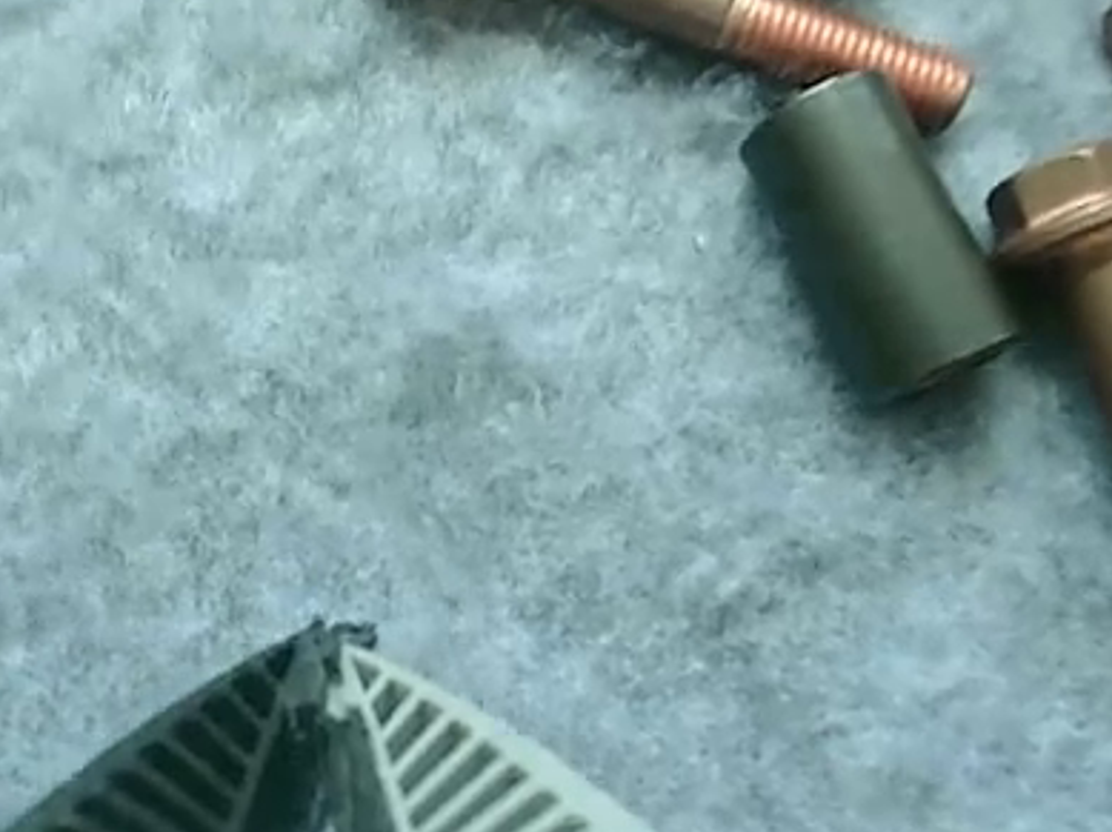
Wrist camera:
Give me the depth of the dark cylinder @ 890,261. Reply in plain English.

The range from the camera to the dark cylinder @ 890,261 is 0.138 m.

So how long's the dark cylinder @ 890,261? Reply in plain English.

Measured end to end, the dark cylinder @ 890,261 is approximately 0.034 m.

